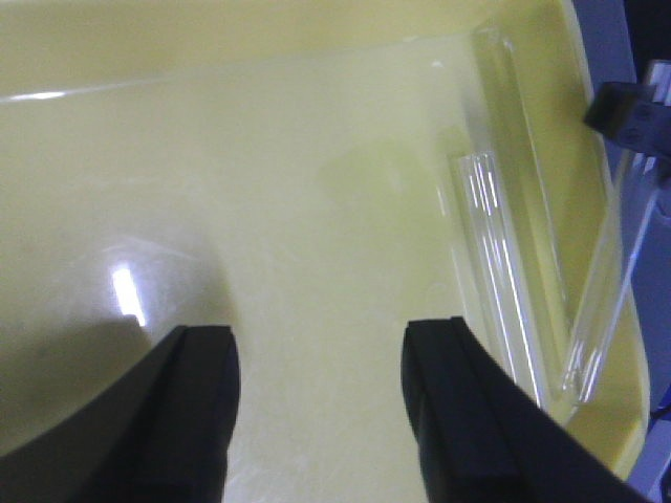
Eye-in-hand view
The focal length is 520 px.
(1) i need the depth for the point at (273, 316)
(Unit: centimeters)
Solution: 18.6cm
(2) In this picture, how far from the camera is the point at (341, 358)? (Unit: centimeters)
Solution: 20.3cm
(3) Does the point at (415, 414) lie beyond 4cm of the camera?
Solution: yes
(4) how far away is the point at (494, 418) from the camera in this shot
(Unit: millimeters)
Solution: 78mm
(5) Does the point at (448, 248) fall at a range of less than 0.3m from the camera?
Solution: yes
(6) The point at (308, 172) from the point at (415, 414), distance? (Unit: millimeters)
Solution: 116mm
